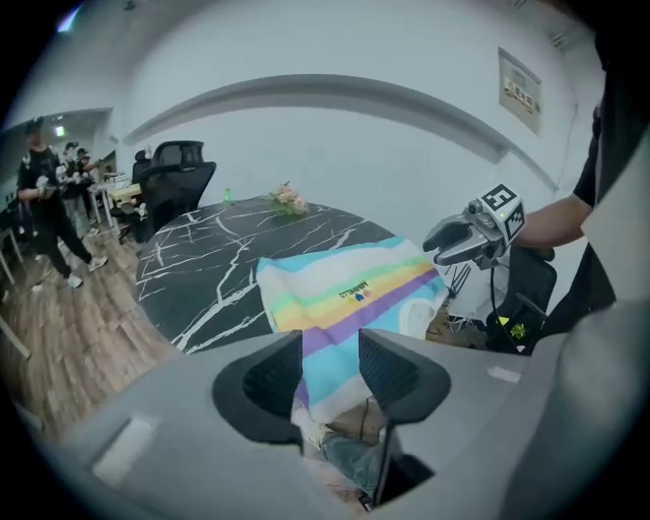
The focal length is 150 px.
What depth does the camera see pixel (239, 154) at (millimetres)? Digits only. 1002
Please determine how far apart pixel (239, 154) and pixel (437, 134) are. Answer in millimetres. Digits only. 1436
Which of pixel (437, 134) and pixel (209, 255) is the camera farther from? pixel (437, 134)
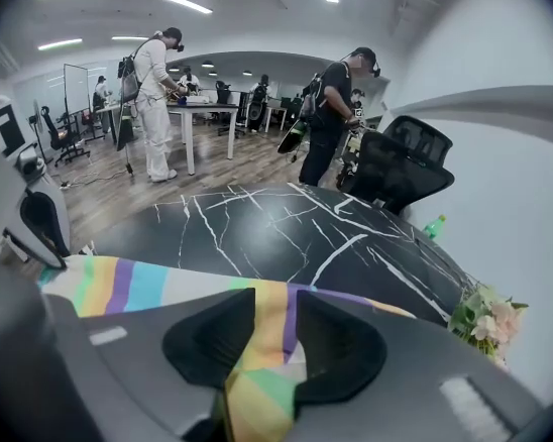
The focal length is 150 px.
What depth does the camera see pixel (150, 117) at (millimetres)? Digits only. 975
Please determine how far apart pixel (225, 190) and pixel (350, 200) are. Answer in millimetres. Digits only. 282
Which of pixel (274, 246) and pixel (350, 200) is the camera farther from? pixel (350, 200)
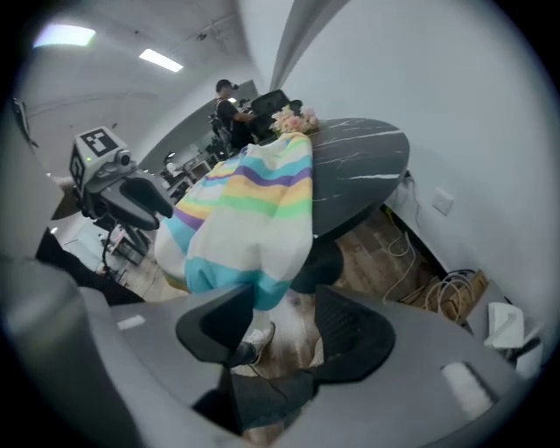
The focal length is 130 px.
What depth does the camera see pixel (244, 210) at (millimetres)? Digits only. 133
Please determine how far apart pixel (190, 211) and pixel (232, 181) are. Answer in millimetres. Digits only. 195
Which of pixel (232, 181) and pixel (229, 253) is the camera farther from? pixel (232, 181)
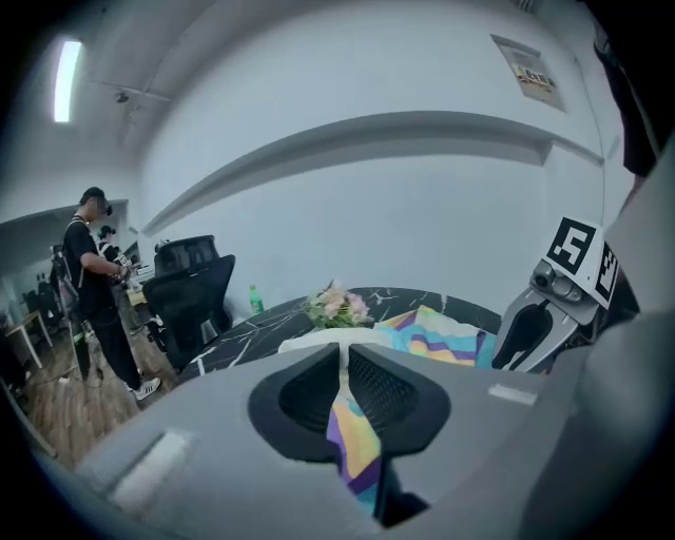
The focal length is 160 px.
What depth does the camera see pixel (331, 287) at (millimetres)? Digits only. 406
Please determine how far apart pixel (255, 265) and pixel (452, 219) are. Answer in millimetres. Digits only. 1315
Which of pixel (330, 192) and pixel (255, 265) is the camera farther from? pixel (255, 265)
